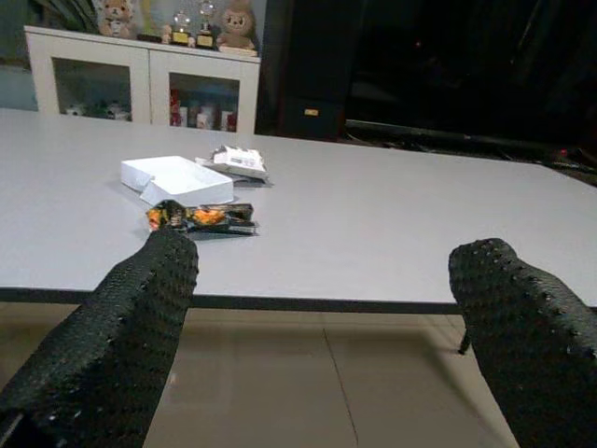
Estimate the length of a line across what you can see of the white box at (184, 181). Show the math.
Real size: about 15.9 cm
Edges: (121, 181), (231, 181)
Apparent size = 231 - 121 = 110 px
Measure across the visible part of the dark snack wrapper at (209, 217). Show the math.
Real size: about 12.1 cm
Edges: (146, 214), (251, 219)
Apparent size = sqrt((251 - 146)^2 + (219 - 214)^2) = 105 px
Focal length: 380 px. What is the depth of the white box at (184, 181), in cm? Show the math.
Distance from the camera = focal length * real size / apparent size = 380 * 15.9 / 110 = 54.9 cm
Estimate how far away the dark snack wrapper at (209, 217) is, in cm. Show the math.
Distance from the camera = focal length * real size / apparent size = 380 * 12.1 / 105 = 43.8 cm
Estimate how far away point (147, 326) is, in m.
0.071
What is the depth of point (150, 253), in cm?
8.2
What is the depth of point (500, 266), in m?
0.082
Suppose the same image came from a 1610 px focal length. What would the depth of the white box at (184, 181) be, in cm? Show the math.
Distance from the camera = focal length * real size / apparent size = 1610 * 15.9 / 110 = 232.7 cm
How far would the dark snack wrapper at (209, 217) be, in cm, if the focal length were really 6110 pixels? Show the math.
Distance from the camera = focal length * real size / apparent size = 6110 * 12.1 / 105 = 704.1 cm
